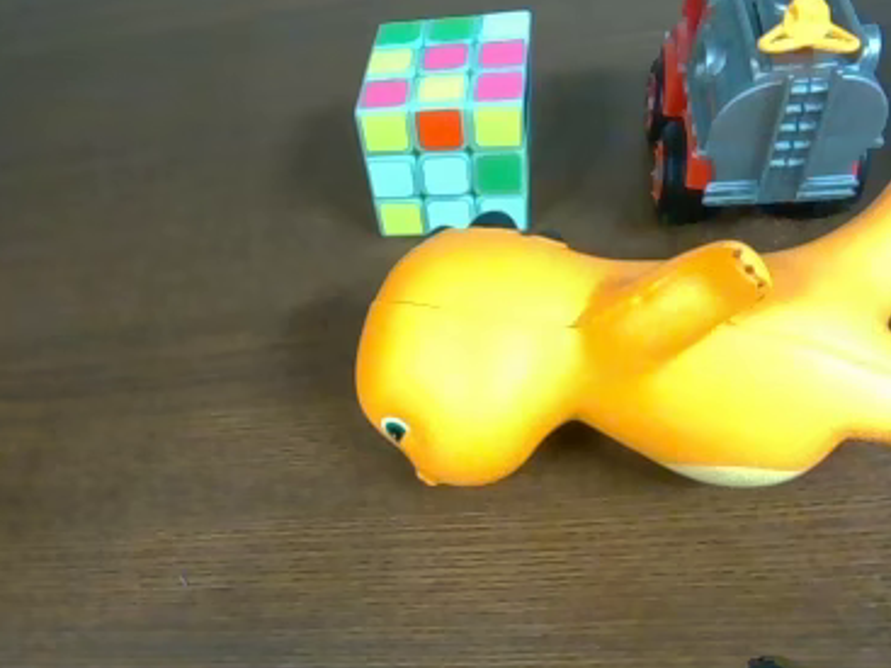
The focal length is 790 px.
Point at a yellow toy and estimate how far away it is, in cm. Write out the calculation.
Pixel: (724, 353)
Endpoints: (360, 394), (889, 316)
Apparent size = √((889 - 360)² + (394 - 316)²) = 535 px
True size ≈ 12.6 cm
Distance = focal length · true size / apparent size = 790 · 12.6 / 535 = 18.6 cm
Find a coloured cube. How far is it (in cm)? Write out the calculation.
Pixel: (445, 83)
Endpoints: (358, 122), (528, 122)
Apparent size = 528 - 358 = 170 px
True size ≈ 5.6 cm
Distance = focal length · true size / apparent size = 790 · 5.6 / 170 = 26.0 cm
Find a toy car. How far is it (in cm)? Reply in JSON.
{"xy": [768, 105], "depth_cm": 22.2}
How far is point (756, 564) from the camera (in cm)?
20.7
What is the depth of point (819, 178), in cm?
24.9
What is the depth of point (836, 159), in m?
0.241
